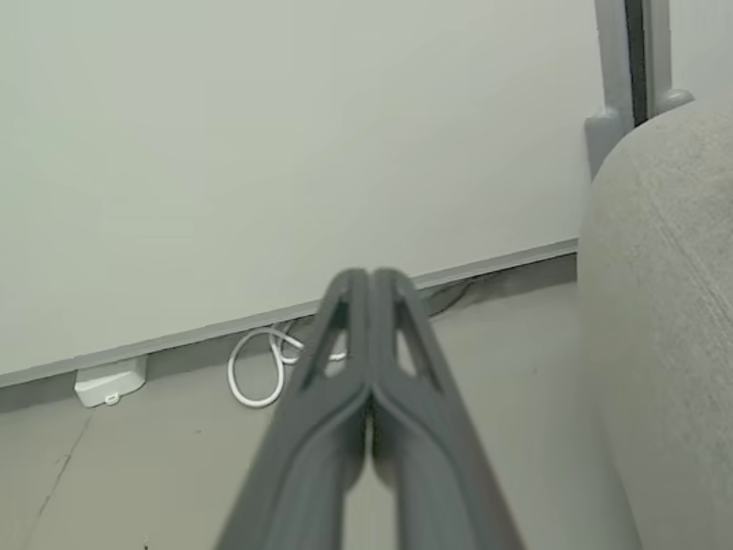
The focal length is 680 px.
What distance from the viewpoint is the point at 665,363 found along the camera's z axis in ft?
1.111

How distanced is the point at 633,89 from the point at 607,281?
1.315 ft

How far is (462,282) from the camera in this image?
3.098ft

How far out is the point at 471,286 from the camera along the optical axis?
94.3 cm

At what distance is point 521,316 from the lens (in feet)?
2.844

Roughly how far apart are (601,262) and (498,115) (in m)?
0.334

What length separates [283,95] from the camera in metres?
0.726

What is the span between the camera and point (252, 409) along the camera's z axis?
33.91 inches

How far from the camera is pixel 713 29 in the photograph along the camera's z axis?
2.257 ft

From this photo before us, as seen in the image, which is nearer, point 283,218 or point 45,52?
point 45,52

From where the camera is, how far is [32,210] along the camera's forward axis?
0.801 meters

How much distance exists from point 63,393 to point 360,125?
625mm

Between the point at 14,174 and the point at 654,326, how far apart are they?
0.717m

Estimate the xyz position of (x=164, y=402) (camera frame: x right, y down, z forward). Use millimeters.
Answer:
(-277, 175, 919)

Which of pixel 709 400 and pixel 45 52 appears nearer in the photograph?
pixel 709 400

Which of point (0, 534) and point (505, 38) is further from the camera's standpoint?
point (0, 534)

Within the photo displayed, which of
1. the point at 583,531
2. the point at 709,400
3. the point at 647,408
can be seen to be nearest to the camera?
the point at 709,400

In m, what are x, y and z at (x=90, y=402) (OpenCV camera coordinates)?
(-0.394, 0.183, 0.960)

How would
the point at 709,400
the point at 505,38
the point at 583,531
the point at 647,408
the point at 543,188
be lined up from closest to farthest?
the point at 709,400
the point at 647,408
the point at 583,531
the point at 505,38
the point at 543,188

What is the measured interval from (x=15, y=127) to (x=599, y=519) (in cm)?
73.1

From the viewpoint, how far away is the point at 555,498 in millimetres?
642

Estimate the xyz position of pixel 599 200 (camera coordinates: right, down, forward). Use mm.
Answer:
(168, -54, 481)

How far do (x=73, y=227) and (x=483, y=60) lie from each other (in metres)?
0.522
